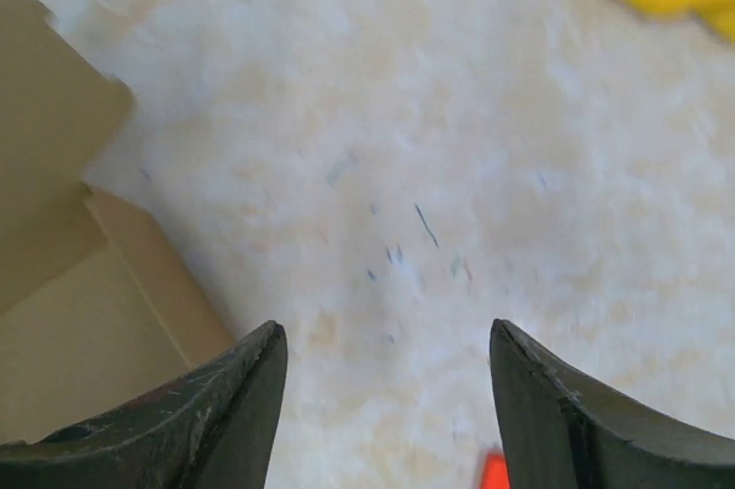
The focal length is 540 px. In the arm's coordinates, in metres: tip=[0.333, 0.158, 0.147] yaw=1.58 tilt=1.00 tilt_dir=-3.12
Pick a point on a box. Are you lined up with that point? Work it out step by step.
Box: at (47, 314)
Spot straight below the gripper: (396, 328)
Gap right in the image: about -0.185 m
Gap up in the image: about 0.007 m
Image right, in the arm's axes = (cos(yaw), sin(yaw)) = (cos(1.58), sin(1.58)) = (-0.009, 1.000)
Image up, in the arm's axes = (-sin(yaw), cos(yaw)) = (-1.000, -0.009)
Move = gap right * image right + gap up * image up = -0.185 * (-0.009, 1.000) + 0.007 * (-1.000, -0.009) = (-0.005, -0.185) m
Target = tip + move = (0.333, 0.158) + (-0.005, -0.185) = (0.328, -0.027) m
Distance to move = sqrt((-0.005)^2 + (-0.185)^2) = 0.185 m
Lined up (within 0.02 m)? 0.185 >= 0.02, so no
